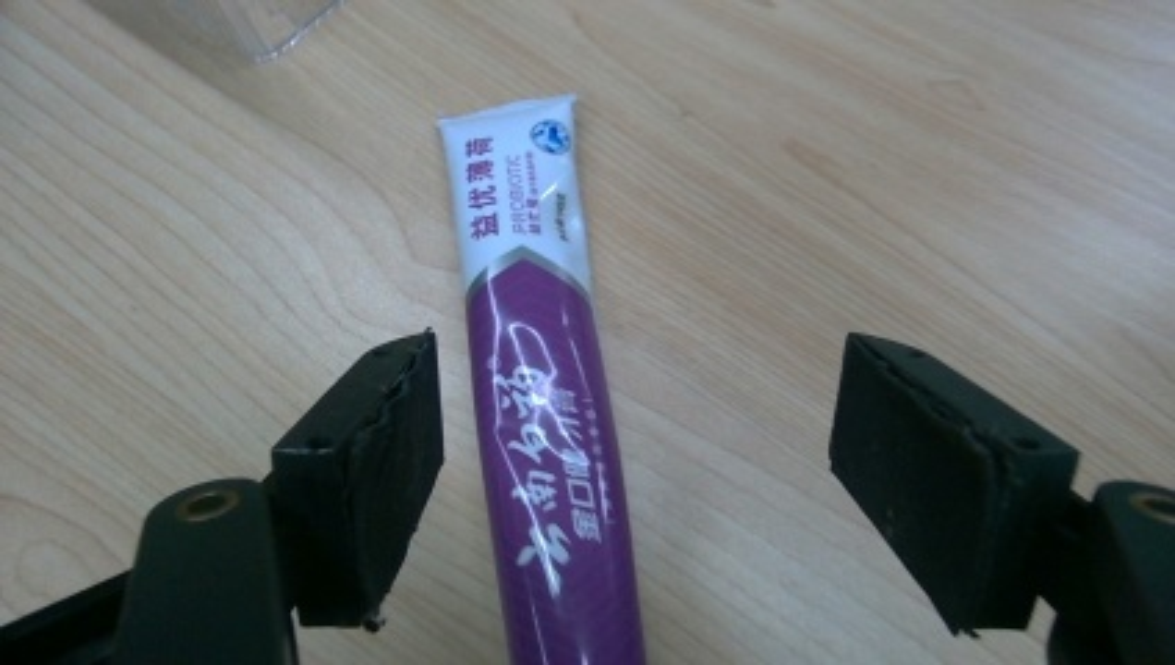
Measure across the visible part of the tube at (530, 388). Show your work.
True size: about 3.3 cm
Opposite edges: (475, 395), (604, 379)
Apparent size = sqrt((604 - 475)^2 + (395 - 379)^2) = 130 px
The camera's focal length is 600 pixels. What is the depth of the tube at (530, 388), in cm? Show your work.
Distance = focal length * true size / apparent size = 600 * 3.3 / 130 = 15.2 cm
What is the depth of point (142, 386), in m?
0.17
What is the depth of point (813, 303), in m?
0.18
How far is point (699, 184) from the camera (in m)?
0.20
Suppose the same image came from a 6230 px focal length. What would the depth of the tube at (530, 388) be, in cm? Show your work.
Distance = focal length * true size / apparent size = 6230 * 3.3 / 130 = 158.1 cm
